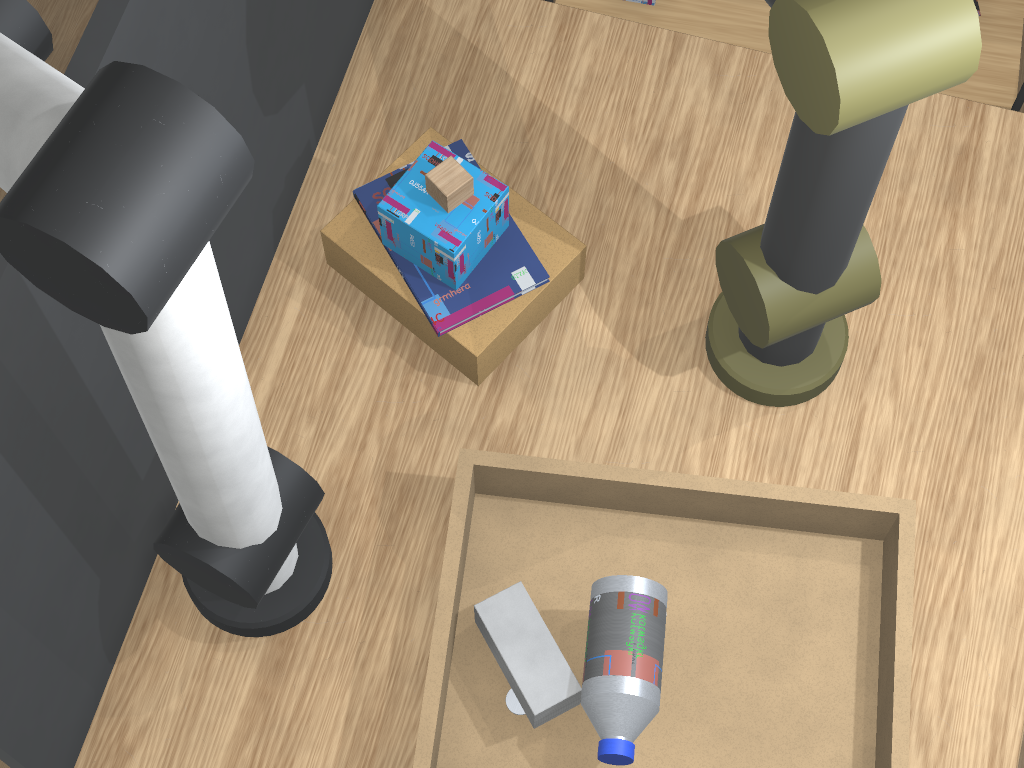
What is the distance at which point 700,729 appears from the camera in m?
1.479

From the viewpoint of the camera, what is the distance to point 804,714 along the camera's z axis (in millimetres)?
1484

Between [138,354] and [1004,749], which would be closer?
[138,354]

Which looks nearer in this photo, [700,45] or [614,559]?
[614,559]

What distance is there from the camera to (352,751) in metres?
1.474

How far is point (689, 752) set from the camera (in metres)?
1.471

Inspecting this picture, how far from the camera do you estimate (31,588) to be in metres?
1.261

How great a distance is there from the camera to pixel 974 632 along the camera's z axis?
1517 mm

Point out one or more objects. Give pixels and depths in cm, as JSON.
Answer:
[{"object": "box", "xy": [438, 229], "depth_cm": 151.7}, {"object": "bottle", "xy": [623, 662], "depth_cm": 141.1}]

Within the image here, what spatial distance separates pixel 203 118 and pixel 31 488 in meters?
0.411

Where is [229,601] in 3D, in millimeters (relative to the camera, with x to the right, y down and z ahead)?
(-246, 190, 1493)

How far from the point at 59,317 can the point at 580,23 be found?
2.588 ft

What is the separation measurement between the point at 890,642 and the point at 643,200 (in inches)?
19.92

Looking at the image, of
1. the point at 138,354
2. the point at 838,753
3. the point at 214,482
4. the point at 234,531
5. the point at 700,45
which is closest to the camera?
the point at 138,354

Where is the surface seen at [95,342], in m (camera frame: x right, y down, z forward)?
(-0.306, -0.031, 1.260)

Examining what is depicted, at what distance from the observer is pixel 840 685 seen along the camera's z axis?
1.494m

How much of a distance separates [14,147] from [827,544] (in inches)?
33.98

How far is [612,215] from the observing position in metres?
1.692
